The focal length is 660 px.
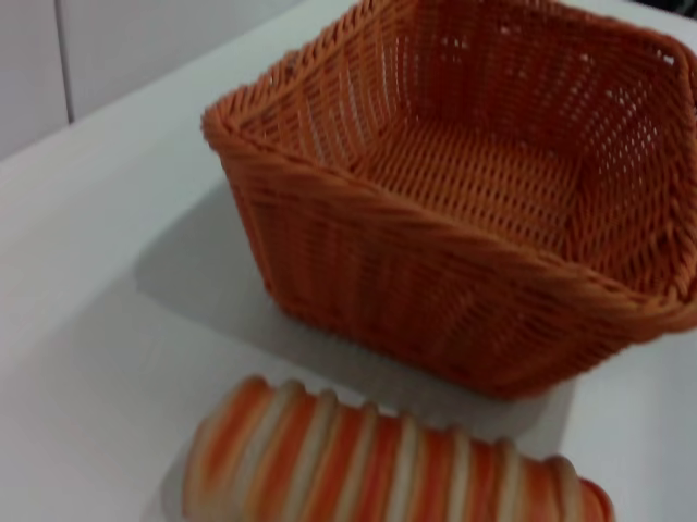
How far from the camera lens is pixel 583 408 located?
32.5 centimetres

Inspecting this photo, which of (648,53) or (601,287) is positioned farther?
(648,53)

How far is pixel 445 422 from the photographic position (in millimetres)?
306

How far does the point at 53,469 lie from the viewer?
0.269 metres

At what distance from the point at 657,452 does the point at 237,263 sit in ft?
0.762

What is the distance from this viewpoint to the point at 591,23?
1.417 ft

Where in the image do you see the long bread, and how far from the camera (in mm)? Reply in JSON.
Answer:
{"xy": [393, 462], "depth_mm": 234}

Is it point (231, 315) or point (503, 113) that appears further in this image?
point (503, 113)

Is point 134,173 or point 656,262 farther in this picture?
point 134,173

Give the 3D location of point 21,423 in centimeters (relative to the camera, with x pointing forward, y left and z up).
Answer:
(28.2, 13.5, -6.7)

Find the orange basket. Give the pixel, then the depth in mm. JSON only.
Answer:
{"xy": [469, 207], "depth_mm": 429}

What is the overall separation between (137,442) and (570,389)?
8.14 inches

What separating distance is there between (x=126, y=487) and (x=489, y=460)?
0.142 metres

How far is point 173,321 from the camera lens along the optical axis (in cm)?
33.7

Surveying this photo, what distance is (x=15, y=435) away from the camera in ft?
0.912

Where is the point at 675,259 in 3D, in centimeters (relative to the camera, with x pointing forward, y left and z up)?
(26.7, -13.3, 0.2)

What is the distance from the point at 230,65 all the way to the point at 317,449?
0.412 m

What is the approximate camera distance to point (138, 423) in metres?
0.289

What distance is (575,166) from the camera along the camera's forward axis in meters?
0.475
